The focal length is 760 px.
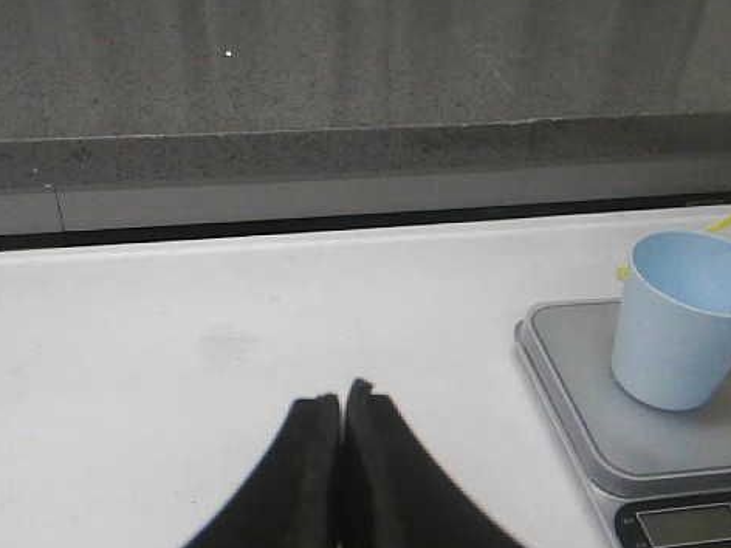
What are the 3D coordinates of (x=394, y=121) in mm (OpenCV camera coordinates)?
(22, -118, 590)

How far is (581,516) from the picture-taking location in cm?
42.5

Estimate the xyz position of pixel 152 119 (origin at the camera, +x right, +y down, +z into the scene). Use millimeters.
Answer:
(-161, -117, 570)

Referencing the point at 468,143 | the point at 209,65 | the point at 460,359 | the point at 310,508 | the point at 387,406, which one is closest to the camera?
the point at 310,508

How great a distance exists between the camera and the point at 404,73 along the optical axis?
0.671 metres

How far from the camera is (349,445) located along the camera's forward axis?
0.108 m

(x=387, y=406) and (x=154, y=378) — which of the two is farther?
(x=154, y=378)

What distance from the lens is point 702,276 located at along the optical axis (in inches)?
17.41

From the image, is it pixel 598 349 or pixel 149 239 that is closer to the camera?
pixel 598 349

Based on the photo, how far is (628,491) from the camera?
412mm

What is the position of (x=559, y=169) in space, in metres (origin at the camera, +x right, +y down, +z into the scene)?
(0.167, -0.090, 0.660)

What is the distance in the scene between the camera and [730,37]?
0.790 metres

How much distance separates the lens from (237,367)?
1.648ft

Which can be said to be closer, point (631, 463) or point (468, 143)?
point (631, 463)

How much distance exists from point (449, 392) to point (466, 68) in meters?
0.324

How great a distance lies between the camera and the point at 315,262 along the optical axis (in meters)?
0.601

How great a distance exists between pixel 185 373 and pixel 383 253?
19.9 centimetres

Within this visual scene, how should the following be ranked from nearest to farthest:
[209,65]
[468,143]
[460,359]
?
[460,359] → [468,143] → [209,65]

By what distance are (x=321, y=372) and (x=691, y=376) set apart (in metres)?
0.222

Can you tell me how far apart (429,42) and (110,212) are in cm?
34.5

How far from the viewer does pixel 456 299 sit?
0.574 meters

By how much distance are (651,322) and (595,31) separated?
0.472 m

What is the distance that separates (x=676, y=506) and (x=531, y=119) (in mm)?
315
